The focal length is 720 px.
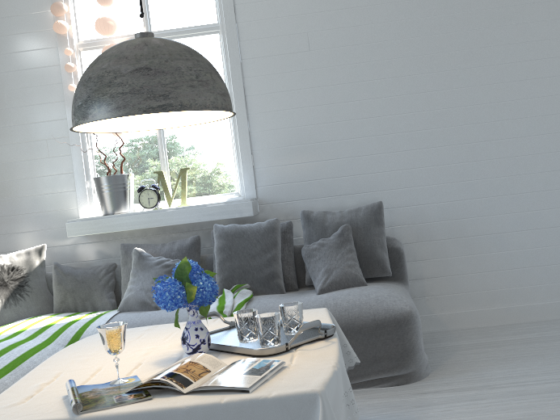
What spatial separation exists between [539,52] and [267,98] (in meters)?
2.19

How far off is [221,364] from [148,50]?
43.1 inches

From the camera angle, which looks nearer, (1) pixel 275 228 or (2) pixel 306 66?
(1) pixel 275 228

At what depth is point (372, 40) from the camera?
18.6ft

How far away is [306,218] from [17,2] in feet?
9.86

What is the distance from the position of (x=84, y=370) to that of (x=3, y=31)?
4186 millimetres

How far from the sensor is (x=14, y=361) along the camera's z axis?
4.11m

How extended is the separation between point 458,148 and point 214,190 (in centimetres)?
201

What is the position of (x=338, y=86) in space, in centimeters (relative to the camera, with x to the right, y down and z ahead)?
(47, -100, 572)

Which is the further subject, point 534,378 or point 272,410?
point 534,378

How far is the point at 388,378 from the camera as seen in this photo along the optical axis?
4.39m

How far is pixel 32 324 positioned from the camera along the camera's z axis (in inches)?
197

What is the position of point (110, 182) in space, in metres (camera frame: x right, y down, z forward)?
(-1.33, -0.22, 5.69)

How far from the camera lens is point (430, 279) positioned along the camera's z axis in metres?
5.71

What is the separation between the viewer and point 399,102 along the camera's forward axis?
5672 millimetres

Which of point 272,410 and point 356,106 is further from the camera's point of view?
point 356,106

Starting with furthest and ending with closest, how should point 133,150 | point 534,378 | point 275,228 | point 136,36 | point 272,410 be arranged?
point 133,150 > point 275,228 > point 534,378 > point 136,36 > point 272,410

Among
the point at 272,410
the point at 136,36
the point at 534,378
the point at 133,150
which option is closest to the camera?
the point at 272,410

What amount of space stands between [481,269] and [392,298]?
4.58 ft

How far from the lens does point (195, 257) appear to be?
5.46 metres

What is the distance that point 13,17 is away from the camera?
19.6 ft

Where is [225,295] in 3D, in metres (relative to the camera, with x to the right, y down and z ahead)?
(-0.38, 0.59, 4.98)

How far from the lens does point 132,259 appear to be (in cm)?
537
